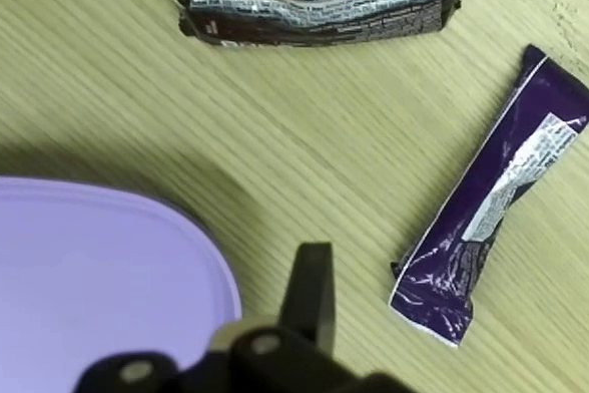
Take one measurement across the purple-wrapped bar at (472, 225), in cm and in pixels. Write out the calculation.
Actual size ≈ 14.2 cm
Endpoints: (411, 322), (570, 74)
Size in pixels = √((570 - 411)² + (322 - 74)²) = 295 px
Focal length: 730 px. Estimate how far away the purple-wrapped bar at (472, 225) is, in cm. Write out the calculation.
Depth = focal length · actual size / size in pixels = 730 · 14.2 / 295 = 35.1 cm
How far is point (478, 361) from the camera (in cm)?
39.1
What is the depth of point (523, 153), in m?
0.336
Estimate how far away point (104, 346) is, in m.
0.381
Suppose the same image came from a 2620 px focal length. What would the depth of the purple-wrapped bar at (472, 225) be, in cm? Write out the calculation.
Depth = focal length · actual size / size in pixels = 2620 · 14.2 / 295 = 126.1 cm
